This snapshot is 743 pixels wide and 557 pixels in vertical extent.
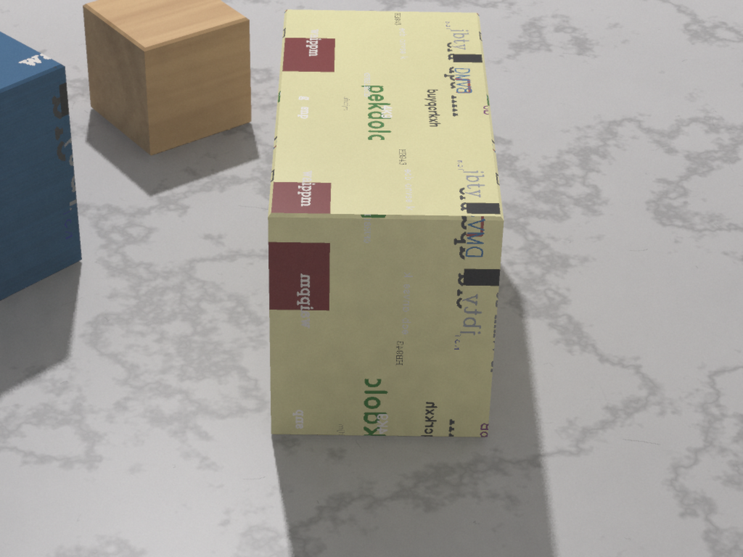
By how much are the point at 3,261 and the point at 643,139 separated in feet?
0.767

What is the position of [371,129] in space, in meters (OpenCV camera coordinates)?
(0.000, -0.041, 0.487)

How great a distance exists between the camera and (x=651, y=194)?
23.68 inches

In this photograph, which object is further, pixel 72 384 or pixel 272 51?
pixel 272 51

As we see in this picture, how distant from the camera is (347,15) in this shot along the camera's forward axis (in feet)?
1.786

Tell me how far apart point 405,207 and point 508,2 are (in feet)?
0.941

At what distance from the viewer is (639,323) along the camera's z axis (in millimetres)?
540

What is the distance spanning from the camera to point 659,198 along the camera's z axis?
59.9 centimetres

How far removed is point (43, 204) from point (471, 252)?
0.493 ft

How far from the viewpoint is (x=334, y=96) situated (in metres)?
0.502

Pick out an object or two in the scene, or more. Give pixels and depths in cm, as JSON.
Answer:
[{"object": "box", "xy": [383, 227], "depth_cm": 45.3}]

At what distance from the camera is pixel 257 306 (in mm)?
543

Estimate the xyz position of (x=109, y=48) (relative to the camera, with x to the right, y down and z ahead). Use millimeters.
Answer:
(-90, -80, 612)

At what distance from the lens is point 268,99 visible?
25.59 inches

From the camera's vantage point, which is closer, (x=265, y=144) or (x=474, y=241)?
(x=474, y=241)

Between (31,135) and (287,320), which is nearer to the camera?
(287,320)

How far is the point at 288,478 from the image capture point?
47.8 centimetres

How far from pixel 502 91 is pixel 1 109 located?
21.6cm
